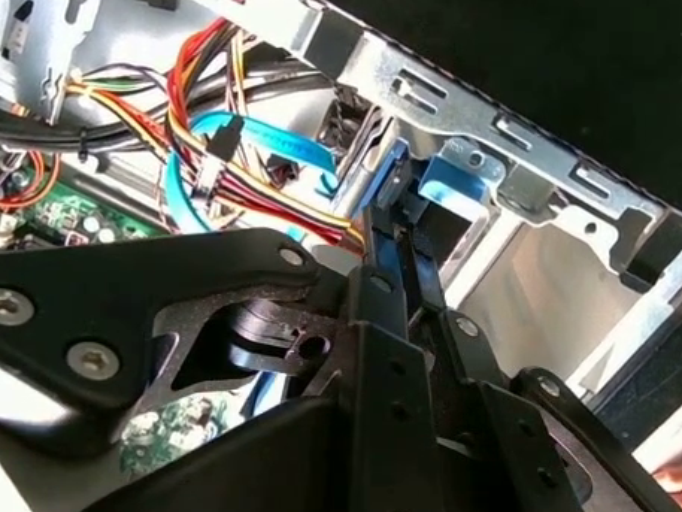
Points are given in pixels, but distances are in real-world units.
distance between the spot at column 303, row 284 and the spot at column 357, row 421:
4 centimeters
deeper object, the spot at column 142, row 79 vs the spot at column 626, row 499:
The spot at column 142, row 79
straight-line distance the spot at column 142, row 79 to the spot at column 679, row 63:
23 centimeters
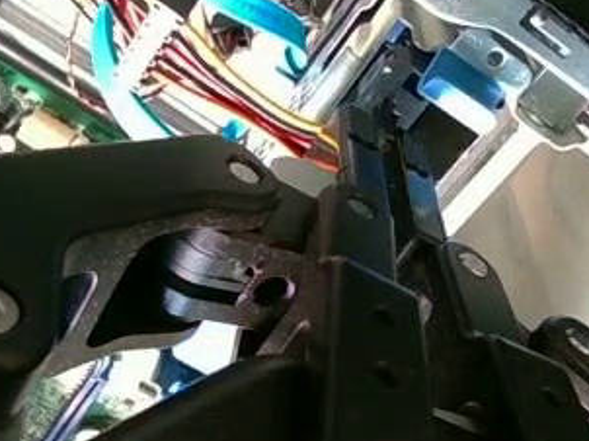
distance between the spot at column 367, row 274 and the spot at column 96, row 190:
4 centimeters
straight-line distance the spot at column 420, row 270 to the spot at column 404, row 307:
4 centimeters
